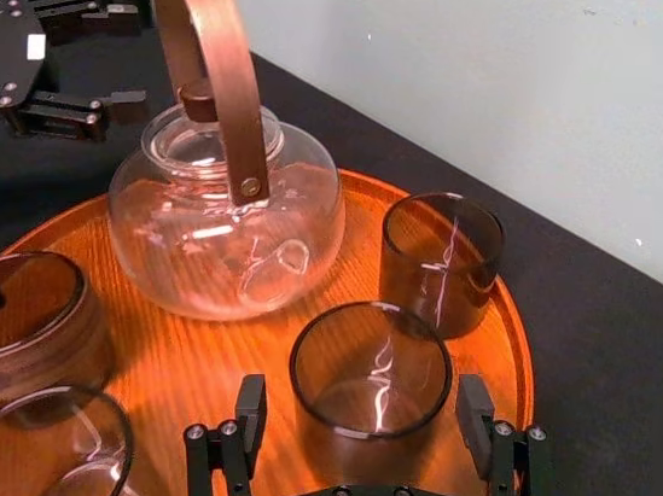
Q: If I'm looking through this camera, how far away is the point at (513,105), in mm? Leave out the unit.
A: 367
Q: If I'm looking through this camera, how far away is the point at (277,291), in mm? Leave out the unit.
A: 264
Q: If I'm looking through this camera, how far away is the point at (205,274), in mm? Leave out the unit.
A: 255
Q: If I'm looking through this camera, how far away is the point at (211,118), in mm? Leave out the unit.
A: 257
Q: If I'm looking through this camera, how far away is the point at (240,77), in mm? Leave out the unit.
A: 202
